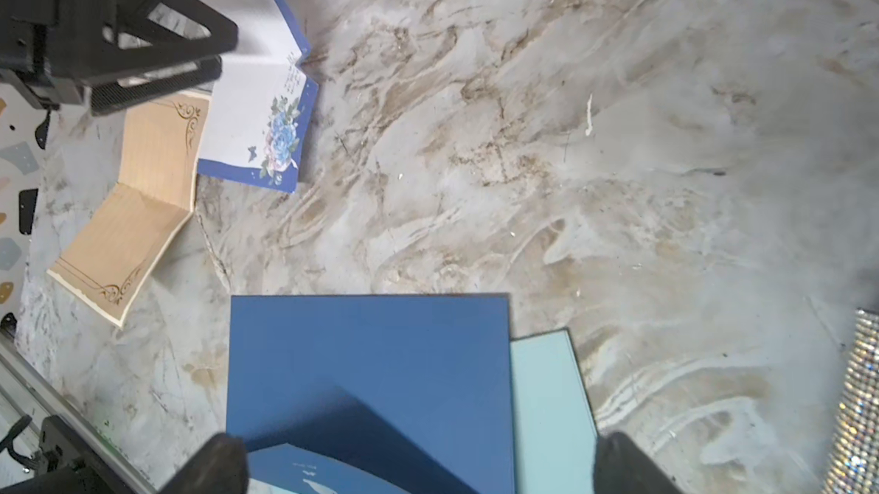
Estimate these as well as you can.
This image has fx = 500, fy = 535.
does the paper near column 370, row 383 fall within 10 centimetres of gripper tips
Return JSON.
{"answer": false}
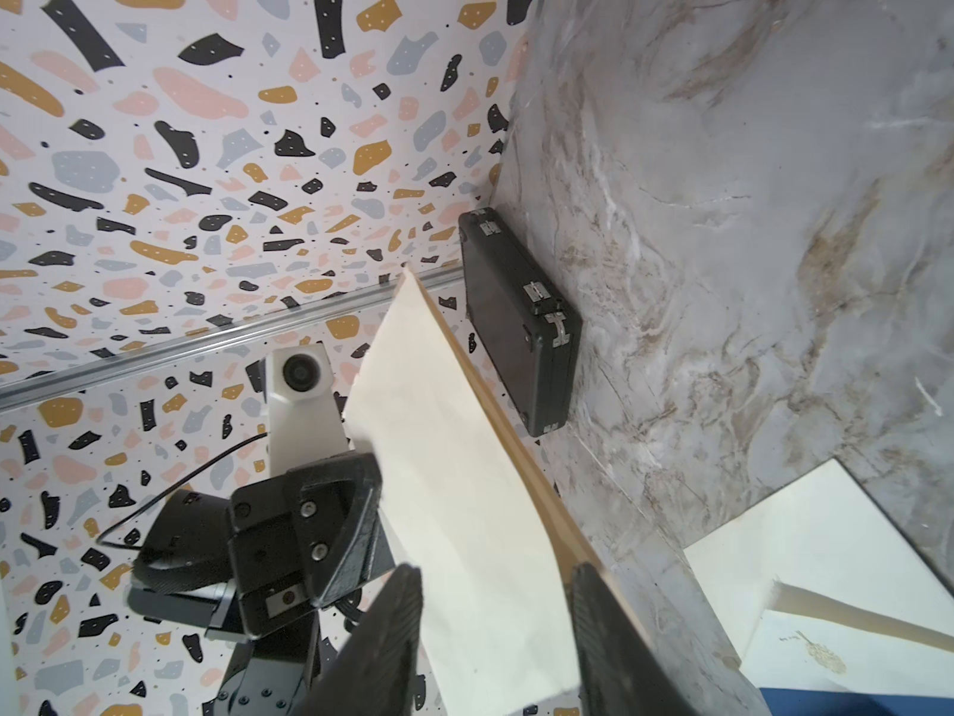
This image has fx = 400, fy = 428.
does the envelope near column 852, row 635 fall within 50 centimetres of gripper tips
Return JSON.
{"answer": true}
